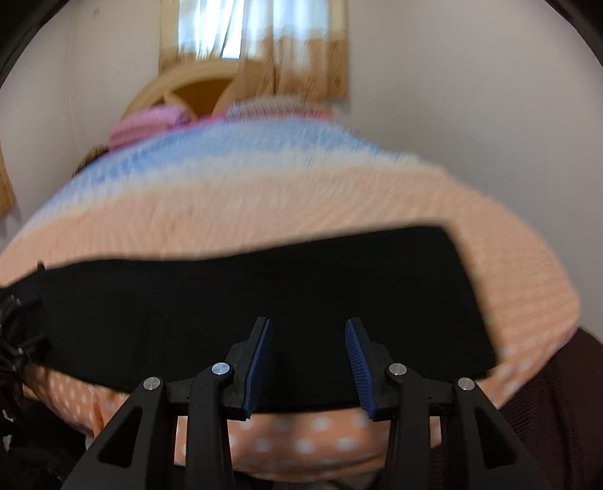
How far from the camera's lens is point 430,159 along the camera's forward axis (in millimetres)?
1395

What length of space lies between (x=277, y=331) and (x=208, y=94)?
6.275 feet

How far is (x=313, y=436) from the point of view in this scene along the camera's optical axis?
107 mm

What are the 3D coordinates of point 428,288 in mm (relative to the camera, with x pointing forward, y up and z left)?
(167, -33, -101)

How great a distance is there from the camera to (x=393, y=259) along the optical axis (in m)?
0.196

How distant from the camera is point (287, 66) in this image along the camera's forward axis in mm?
1393

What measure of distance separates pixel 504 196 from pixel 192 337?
130.8 cm

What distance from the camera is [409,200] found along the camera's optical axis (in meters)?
0.302

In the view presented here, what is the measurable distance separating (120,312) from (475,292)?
1.057 feet

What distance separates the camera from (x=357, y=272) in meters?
0.189

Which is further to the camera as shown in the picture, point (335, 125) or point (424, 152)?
point (424, 152)

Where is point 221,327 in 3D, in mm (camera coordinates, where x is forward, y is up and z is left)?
(166, -62, 61)

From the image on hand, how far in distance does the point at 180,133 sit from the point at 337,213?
1.298 metres

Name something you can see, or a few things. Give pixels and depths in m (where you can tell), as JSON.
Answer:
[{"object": "peach polka-dot sheet", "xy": [304, 440]}, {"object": "pants", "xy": [266, 297], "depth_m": 0.183}]

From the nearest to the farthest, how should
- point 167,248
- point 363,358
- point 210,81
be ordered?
point 363,358 < point 167,248 < point 210,81

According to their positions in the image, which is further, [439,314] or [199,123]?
[199,123]

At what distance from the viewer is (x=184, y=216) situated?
0.327 m

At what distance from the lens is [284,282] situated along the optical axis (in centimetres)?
19.1
